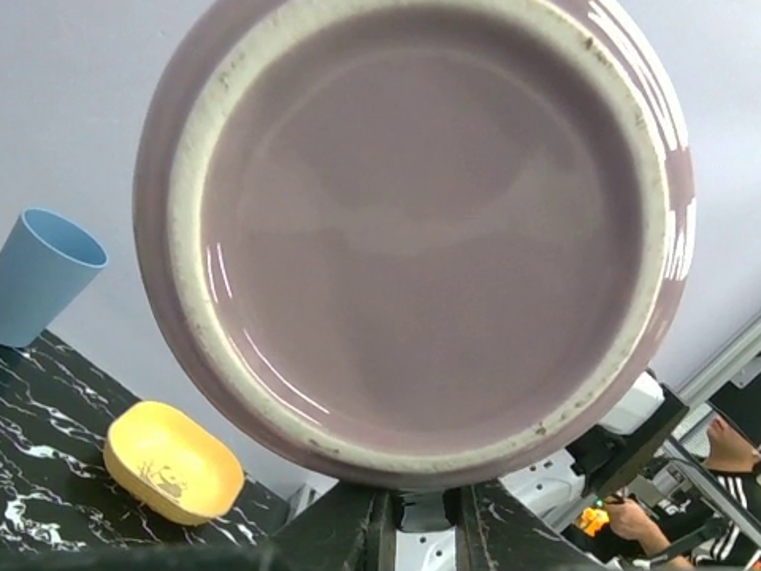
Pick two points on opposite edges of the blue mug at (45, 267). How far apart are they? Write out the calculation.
Real size ≈ 14.1 cm
Endpoints: (1, 342), (72, 224)
Apparent size = sqrt((72 - 1)^2 + (342 - 224)^2) = 138 px
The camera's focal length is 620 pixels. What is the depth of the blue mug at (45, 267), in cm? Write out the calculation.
Depth = focal length * real size / apparent size = 620 * 14.1 / 138 = 63.3 cm
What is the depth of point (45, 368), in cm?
64.9
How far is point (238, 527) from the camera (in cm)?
68.9
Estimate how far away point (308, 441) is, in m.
0.094
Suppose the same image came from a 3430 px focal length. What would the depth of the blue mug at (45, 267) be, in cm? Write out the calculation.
Depth = focal length * real size / apparent size = 3430 * 14.1 / 138 = 350.5 cm
